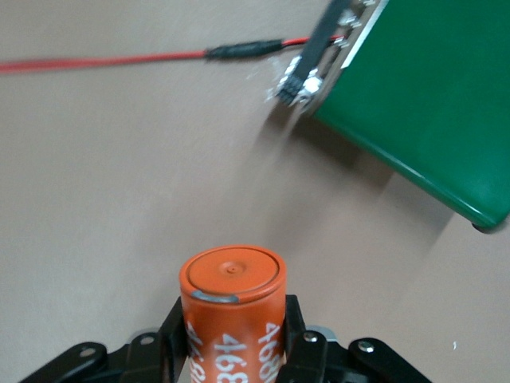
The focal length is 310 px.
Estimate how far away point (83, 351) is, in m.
0.105
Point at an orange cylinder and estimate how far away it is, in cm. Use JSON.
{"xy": [233, 285], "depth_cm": 11.4}
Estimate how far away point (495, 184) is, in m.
0.202
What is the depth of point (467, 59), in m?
0.187
